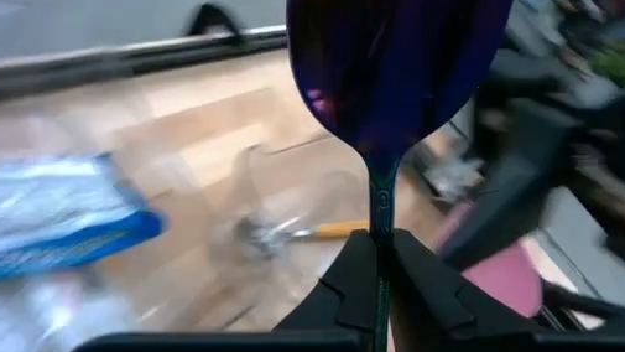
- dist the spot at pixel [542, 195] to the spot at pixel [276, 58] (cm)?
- Around 47.3 centimeters.
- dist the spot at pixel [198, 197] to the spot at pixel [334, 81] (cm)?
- Around 32.2 centimeters.
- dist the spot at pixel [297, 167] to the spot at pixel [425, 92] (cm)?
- Around 39.4 centimeters.
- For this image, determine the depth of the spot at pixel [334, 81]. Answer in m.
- Approximately 0.086 meters.
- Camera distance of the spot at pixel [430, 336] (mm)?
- 62 millimeters or so.
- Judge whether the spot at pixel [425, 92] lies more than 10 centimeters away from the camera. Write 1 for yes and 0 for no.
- 0
